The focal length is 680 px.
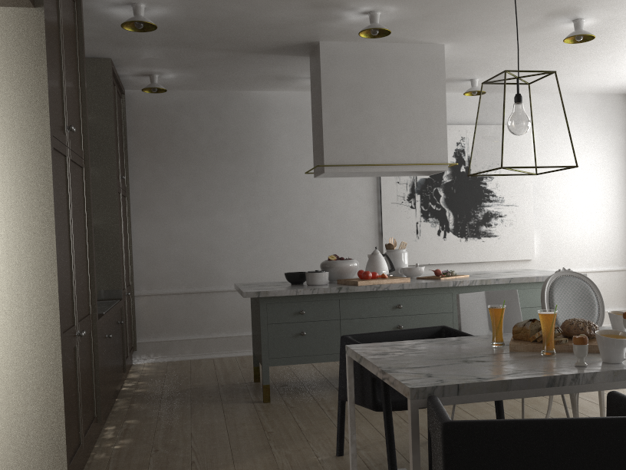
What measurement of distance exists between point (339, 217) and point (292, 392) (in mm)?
2148

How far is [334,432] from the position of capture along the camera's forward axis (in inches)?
141

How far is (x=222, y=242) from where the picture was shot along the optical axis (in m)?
6.13

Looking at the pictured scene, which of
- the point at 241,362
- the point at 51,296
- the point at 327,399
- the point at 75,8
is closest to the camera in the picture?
the point at 51,296

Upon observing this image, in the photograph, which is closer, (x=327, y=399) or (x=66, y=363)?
(x=66, y=363)

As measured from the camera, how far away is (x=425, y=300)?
4.51 meters

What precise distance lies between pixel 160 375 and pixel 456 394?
3.77 metres

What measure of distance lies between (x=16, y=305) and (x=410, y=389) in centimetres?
151

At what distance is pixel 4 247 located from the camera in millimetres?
2569

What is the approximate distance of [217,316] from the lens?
20.0 feet

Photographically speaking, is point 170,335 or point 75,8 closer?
point 75,8

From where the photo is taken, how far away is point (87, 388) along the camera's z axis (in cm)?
338

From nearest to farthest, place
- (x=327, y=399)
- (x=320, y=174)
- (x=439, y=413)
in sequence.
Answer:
(x=439, y=413) < (x=327, y=399) < (x=320, y=174)

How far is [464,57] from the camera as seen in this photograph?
5207 mm

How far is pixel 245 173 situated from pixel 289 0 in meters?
2.47

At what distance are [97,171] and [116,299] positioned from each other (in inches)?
36.4

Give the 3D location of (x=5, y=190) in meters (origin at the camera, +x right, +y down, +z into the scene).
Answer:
(-1.14, -0.16, 2.57)

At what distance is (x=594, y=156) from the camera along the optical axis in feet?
22.3

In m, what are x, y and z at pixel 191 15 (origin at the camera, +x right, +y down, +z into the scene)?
(-0.71, -1.29, 4.09)

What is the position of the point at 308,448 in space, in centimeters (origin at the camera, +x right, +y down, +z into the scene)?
(-2, 106, 335)

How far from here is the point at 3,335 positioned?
2.57 metres

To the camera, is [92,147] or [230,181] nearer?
[92,147]

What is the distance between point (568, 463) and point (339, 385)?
5.42ft
